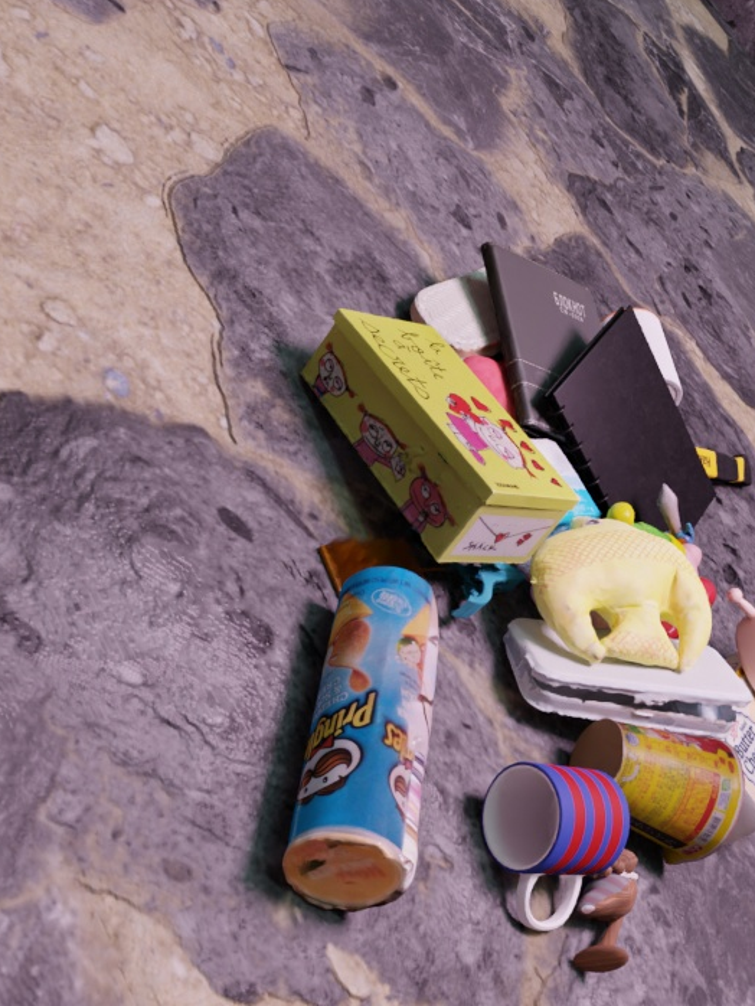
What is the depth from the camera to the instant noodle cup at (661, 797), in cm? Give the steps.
Edges: (592, 723), (713, 851)
Real size parallel to the image plane: about 13.9 cm
Size in the image = sqrt((713 - 592)^2 + (851 - 723)^2) = 176 px
Focal length: about 1320 px
Distance from the camera = focal length * real size / size in the image = 1320 * 13.9 / 176 = 104.2 cm
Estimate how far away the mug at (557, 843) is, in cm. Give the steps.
Edges: (546, 762), (546, 931)
Real size parallel to the image plane: about 11.8 cm
Size in the image = 931 - 762 = 169 px
Distance from the camera = focal length * real size / size in the image = 1320 * 11.8 / 169 = 92.2 cm
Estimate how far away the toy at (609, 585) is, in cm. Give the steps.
Edges: (531, 594), (707, 595)
Real size parallel to the image plane: about 14.5 cm
Size in the image = sqrt((707 - 531)^2 + (595 - 594)^2) = 176 px
Distance from the camera = focal length * real size / size in the image = 1320 * 14.5 / 176 = 108.8 cm
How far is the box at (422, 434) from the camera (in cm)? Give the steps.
Edges: (332, 317), (529, 557)
Real size parallel to the image plane: about 24.8 cm
Size in the image = sqrt((529 - 332)^2 + (557 - 317)^2) = 310 px
Distance from the camera = focal length * real size / size in the image = 1320 * 24.8 / 310 = 105.6 cm
